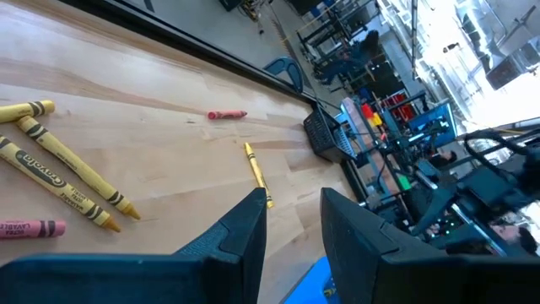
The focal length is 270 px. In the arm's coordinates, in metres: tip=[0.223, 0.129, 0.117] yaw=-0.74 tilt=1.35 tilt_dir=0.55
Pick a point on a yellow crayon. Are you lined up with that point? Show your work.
Yellow crayon: at (29, 125)
Where the gripper would land, going straight down: (111, 292)
Gap right in the picture ≈ -0.093 m
Gap up in the picture ≈ 0.065 m
Picture right, in the arm's axes = (cos(yaw), sin(yaw)) = (cos(-0.74), sin(-0.74)) = (0.738, -0.674)
Picture up, in the arm's axes = (-sin(yaw), cos(yaw)) = (0.674, 0.738)
Move = gap right × picture right + gap up × picture up = -0.093 × (0.738, -0.674) + 0.065 × (0.674, 0.738) = (-0.025, 0.111) m
New position = tip + move = (0.223, 0.129) + (-0.025, 0.111) = (0.198, 0.240) m
Distance to move = √((-0.025)² + 0.111²) = 0.114 m
Lined up (within 0.02 m)? 0.114 ≥ 0.02, so no
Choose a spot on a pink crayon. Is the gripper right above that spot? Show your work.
Pink crayon: at (15, 229)
Where the gripper would land, going straight down: (111, 292)
Gap right in the picture ≈ -0.062 m
Gap up in the picture ≈ 0.008 m
Picture right, in the arm's axes = (cos(yaw), sin(yaw)) = (cos(-0.74), sin(-0.74)) = (0.738, -0.674)
Picture up, in the arm's axes = (-sin(yaw), cos(yaw)) = (0.674, 0.738)
Move = gap right × picture right + gap up × picture up = -0.062 × (0.738, -0.674) + 0.008 × (0.674, 0.738) = (-0.040, 0.048) m
New position = tip + move = (0.223, 0.129) + (-0.040, 0.048) = (0.183, 0.177) m
Distance to move = √((-0.040)² + 0.048²) = 0.062 m
Lined up (within 0.02 m)? 0.062 ≥ 0.02, so no
